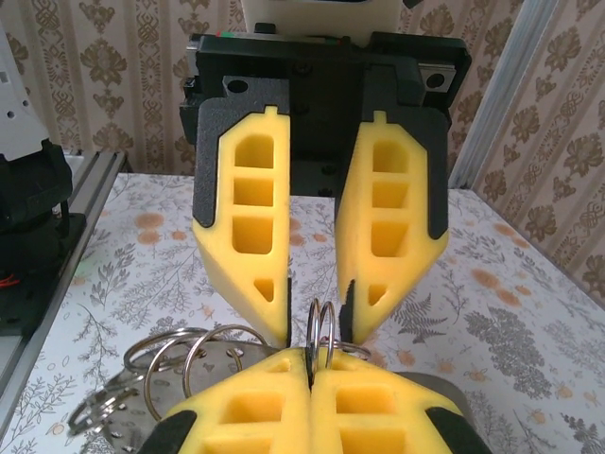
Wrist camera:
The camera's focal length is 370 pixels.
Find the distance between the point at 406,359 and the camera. About 0.398 metres.
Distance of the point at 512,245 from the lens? About 0.634 metres.
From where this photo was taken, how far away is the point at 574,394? About 0.394 metres.
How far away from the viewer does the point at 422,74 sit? About 0.133 metres.
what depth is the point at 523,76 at About 0.720 metres.
